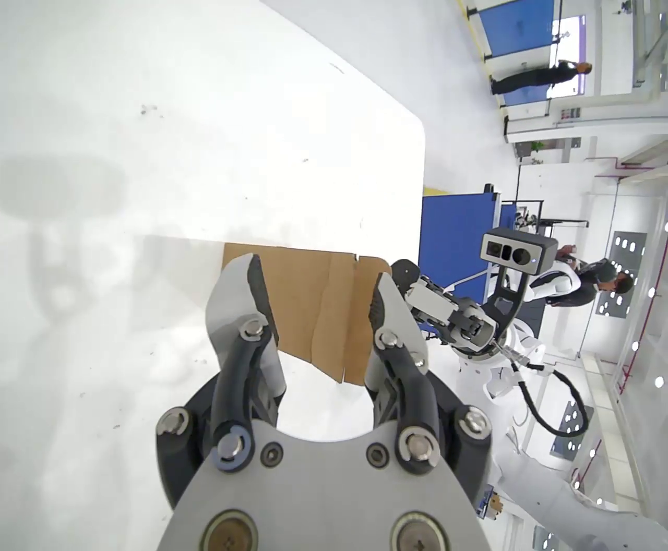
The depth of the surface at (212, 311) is 3.5 in.
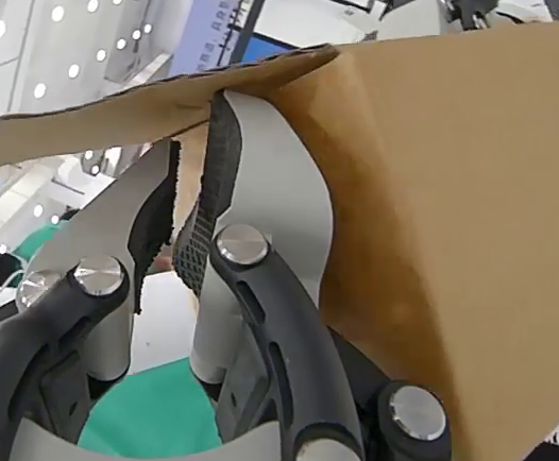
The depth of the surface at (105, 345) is 3.4 in.
